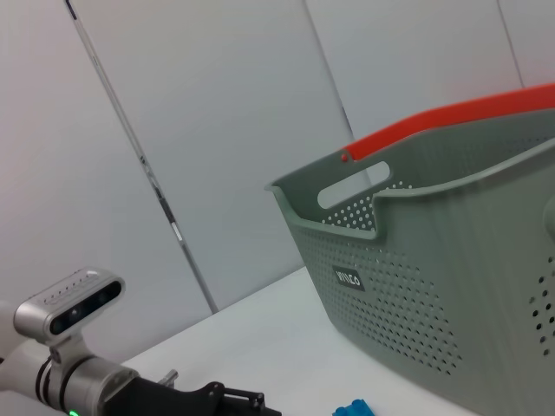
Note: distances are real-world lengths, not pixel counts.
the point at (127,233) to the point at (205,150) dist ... 19 centimeters
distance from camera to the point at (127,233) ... 85 centimeters
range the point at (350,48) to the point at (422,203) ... 57 centimeters
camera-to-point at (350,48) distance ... 84 centimeters
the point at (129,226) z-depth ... 85 centimeters
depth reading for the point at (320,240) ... 52 centimeters
